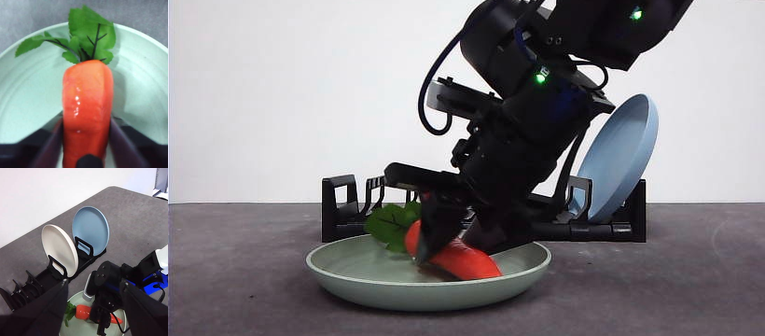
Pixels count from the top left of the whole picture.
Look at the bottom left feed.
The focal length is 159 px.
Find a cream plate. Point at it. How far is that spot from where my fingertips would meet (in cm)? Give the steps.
Where the fingertips would meet: at (94, 284), depth ≈ 13.3 cm
Cream plate: at (60, 250), depth ≈ 59.8 cm
Forward = object depth - fingertip depth = 59.8 - 13.3 = 46.5 cm
Right of the fingertips ≈ -12.8 cm
Down from the fingertips ≈ -3.5 cm
Straight-line distance = √(forward² + right² + down²) = √(46.5² + (-12.8)² + (-3.5)²) = 48.4 cm
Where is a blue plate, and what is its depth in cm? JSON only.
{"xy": [91, 229], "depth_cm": 65.1}
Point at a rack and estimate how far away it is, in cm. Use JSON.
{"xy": [32, 285], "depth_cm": 57.5}
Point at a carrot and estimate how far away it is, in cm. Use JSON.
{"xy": [83, 311], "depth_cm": 47.7}
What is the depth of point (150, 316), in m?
0.078
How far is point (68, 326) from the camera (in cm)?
48.4
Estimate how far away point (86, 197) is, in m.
1.052
